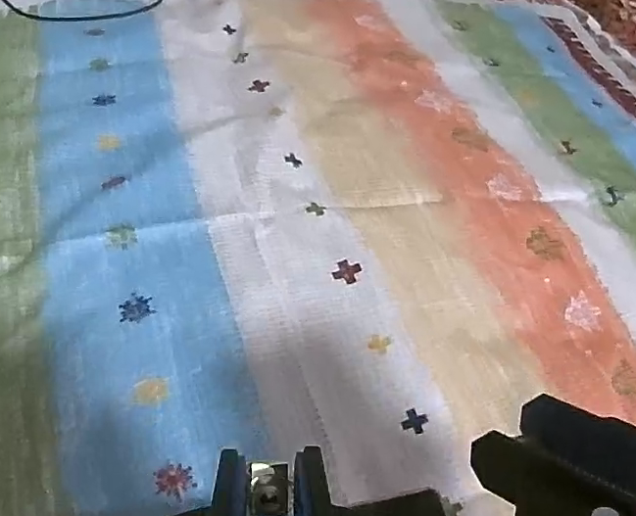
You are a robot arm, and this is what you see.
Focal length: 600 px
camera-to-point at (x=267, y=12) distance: 65.9 cm.
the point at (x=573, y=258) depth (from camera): 48.4 cm.
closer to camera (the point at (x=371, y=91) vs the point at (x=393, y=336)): The point at (x=393, y=336).
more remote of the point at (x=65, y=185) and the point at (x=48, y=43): The point at (x=48, y=43).
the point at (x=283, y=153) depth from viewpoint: 48.1 cm.
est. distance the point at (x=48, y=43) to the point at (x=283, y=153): 28.7 cm.
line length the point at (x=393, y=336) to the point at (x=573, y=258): 20.5 cm.
